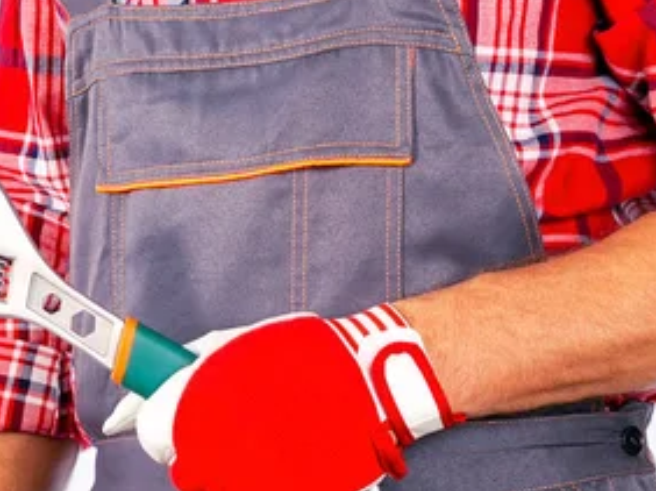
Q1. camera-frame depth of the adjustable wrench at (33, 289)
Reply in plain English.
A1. The image puts the adjustable wrench at (33, 289) at a depth of 1.77 meters.

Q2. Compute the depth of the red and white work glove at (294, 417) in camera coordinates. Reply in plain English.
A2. The scene depth at the red and white work glove at (294, 417) is 1.59 meters.

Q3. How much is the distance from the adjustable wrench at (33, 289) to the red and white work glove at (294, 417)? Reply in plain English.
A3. The straight-line distance between the adjustable wrench at (33, 289) and the red and white work glove at (294, 417) is 0.26 meters.

